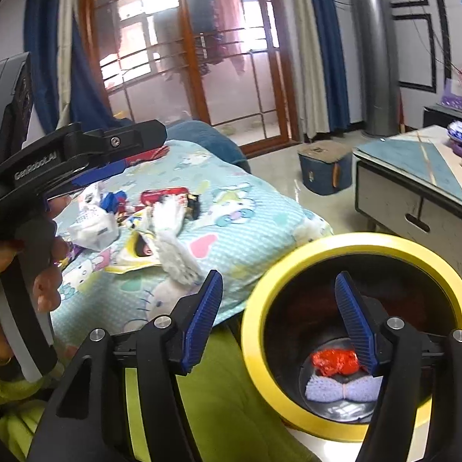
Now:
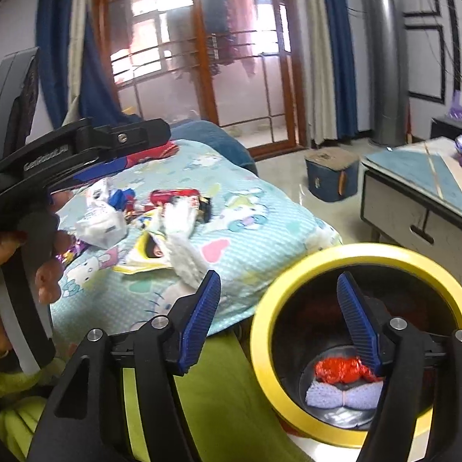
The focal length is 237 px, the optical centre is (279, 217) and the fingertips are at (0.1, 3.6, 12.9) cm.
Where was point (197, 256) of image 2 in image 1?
[184, 252]
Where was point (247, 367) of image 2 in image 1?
[242, 363]
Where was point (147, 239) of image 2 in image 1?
[136, 239]
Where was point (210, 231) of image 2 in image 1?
[199, 227]
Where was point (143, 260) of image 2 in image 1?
[133, 259]
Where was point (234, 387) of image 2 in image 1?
[230, 384]
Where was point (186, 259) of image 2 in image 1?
[174, 255]
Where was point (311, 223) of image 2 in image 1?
[299, 214]
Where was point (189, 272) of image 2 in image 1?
[176, 268]
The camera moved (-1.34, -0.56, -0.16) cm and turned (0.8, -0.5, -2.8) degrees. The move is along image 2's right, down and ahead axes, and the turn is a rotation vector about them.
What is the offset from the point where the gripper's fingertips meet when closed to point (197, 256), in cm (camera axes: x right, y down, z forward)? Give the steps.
In image 1: (184, 252)
Lens distortion: too large to triangulate
Estimated depth ≈ 22.3 cm
Right of the camera ≈ -8.1 cm
Down from the camera ≈ 3.8 cm
Offset = (right, down, depth) - fingertips = (-8.1, 3.8, 22.3) - (0.1, 3.6, 12.9) = (-8.2, 0.2, 9.4) cm
Between the fingers? no
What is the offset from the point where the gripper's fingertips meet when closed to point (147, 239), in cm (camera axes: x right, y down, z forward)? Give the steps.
In image 1: (136, 239)
Lens distortion: too large to triangulate
Estimated depth ≈ 25.4 cm
Right of the camera ≈ -16.0 cm
Down from the camera ≈ 2.7 cm
Offset = (right, down, depth) - fingertips = (-16.0, 2.7, 25.4) - (0.1, 3.6, 12.9) = (-16.1, -0.9, 12.5) cm
Between the fingers? no
